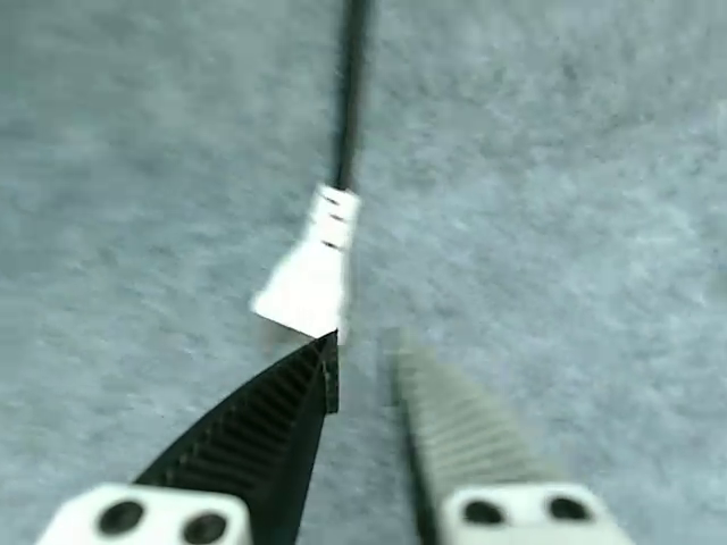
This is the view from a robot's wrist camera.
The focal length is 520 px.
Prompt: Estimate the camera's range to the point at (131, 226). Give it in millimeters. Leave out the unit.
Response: 143

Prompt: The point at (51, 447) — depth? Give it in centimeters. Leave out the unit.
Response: 17.6

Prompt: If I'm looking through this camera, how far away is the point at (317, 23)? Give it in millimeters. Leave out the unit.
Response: 121

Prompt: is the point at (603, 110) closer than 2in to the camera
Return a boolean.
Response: False

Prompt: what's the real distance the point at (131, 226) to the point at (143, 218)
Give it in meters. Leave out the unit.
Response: 0.005

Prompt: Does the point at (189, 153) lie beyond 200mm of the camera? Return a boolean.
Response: False

